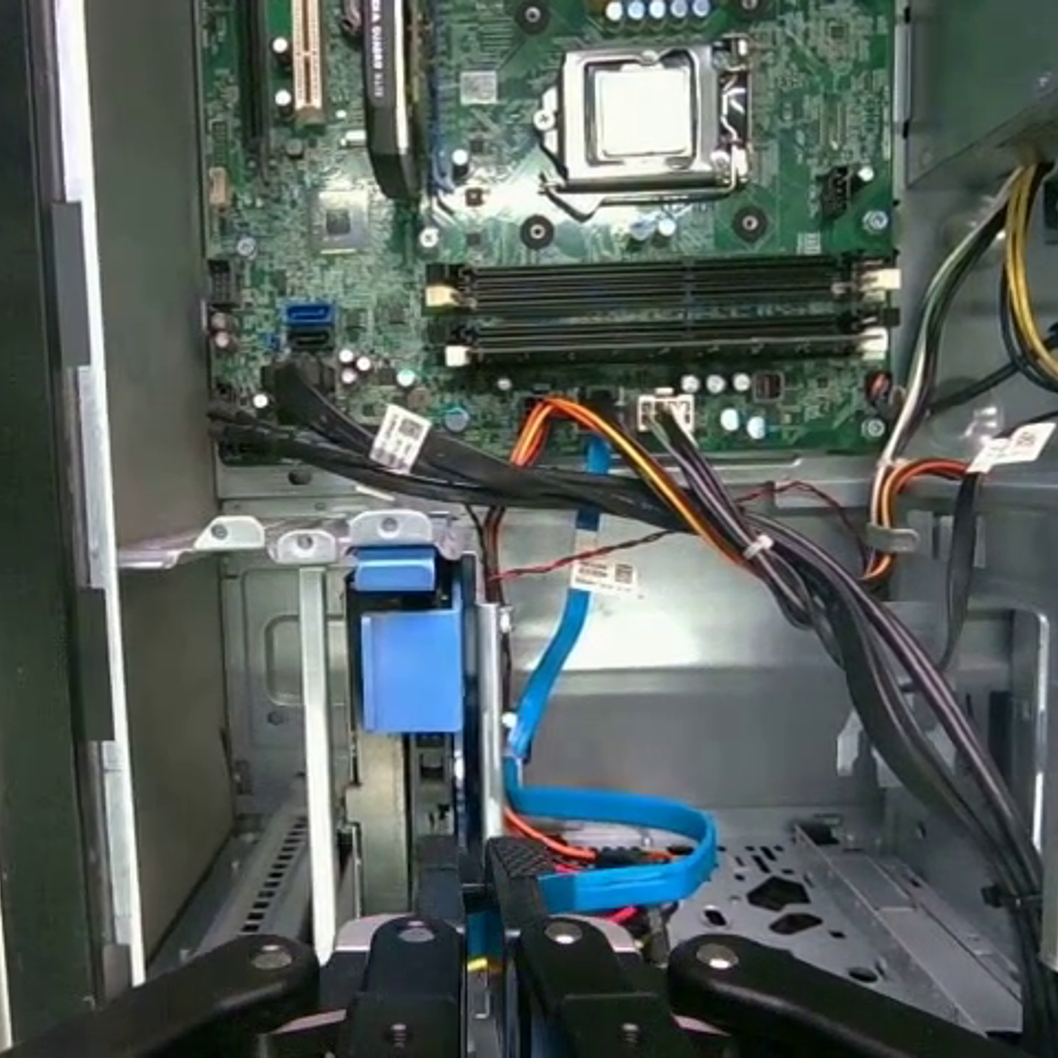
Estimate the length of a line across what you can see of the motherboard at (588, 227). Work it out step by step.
Real span ~ 24.5 cm
Edge pixels: (208, 227), (893, 227)
Span in the image = 893 - 208 = 685 px
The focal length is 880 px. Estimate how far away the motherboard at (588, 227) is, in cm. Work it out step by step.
Depth = focal length * real span / span in the image = 880 * 24.5 / 685 = 31.5 cm
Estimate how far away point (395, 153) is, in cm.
25.1
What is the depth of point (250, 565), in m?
0.34
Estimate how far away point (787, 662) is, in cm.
34.2
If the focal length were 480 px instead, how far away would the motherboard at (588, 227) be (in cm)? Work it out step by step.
Depth = focal length * real span / span in the image = 480 * 24.5 / 685 = 17.2 cm
